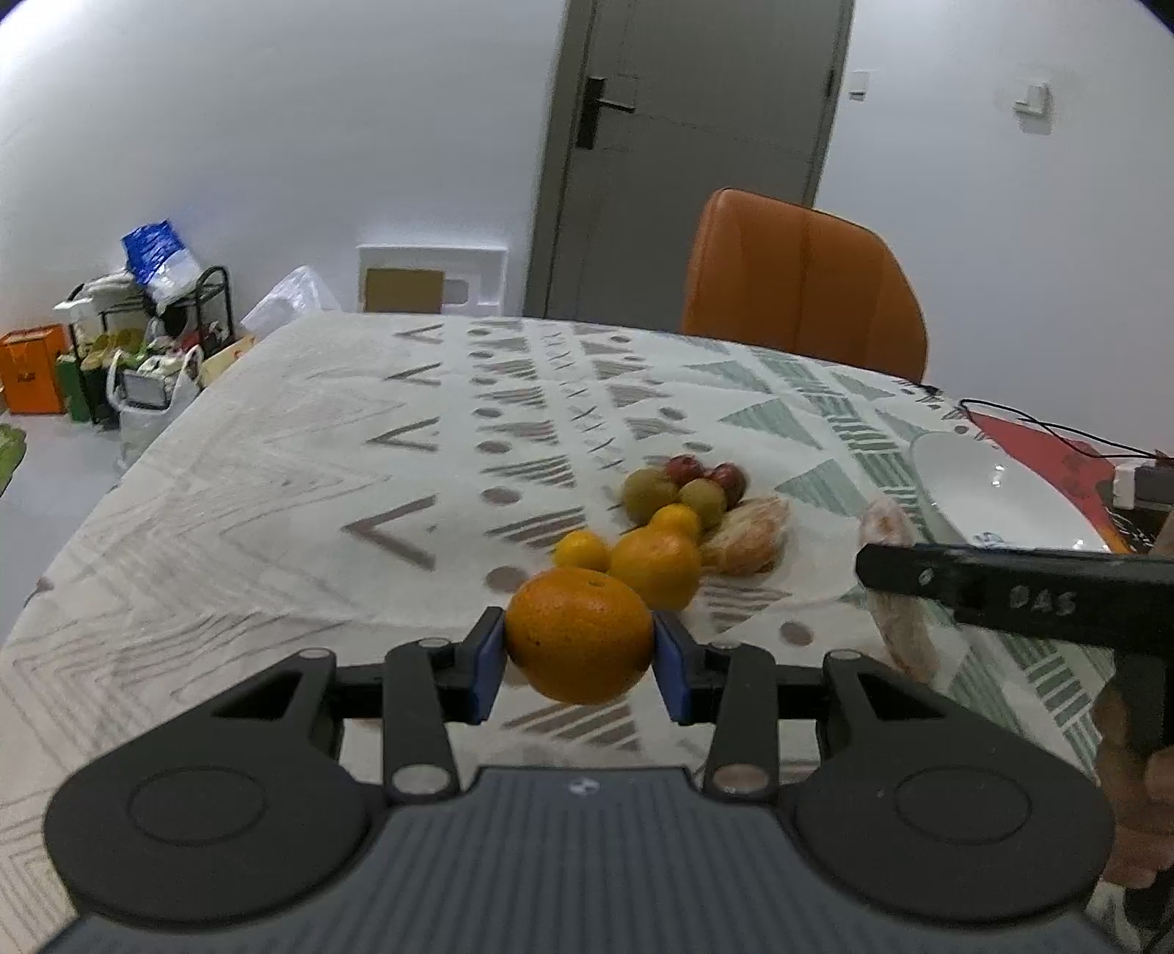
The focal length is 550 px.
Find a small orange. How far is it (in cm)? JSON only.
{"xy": [585, 551], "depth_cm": 22.9}
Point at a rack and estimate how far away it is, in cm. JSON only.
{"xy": [213, 282], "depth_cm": 139.5}
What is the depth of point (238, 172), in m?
1.240
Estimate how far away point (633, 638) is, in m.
0.131
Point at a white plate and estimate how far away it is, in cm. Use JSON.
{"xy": [988, 501], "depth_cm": 34.2}
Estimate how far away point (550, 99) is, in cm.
128.8
